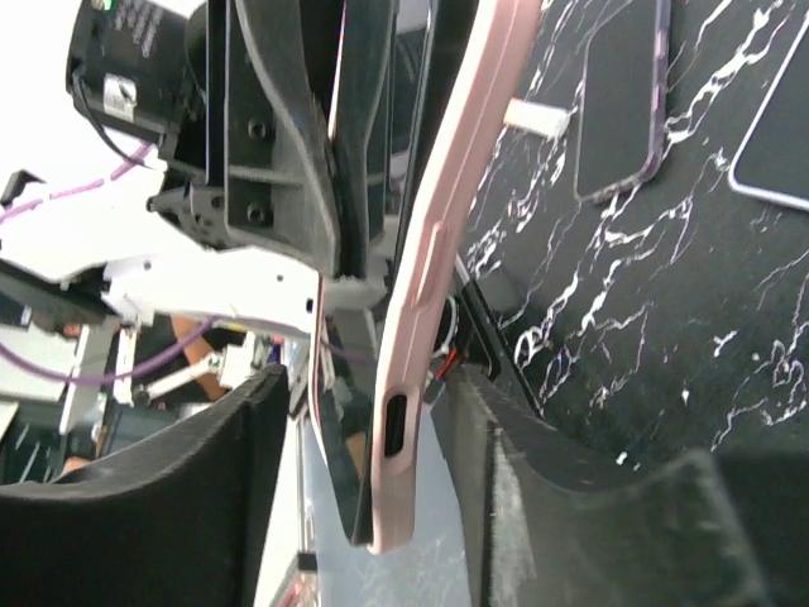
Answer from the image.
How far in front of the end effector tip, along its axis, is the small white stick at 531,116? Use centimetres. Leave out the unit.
36.9
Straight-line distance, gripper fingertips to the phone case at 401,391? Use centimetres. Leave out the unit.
3.2
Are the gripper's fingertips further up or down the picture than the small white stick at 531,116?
down
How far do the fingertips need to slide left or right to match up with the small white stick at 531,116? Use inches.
5.3 to the right
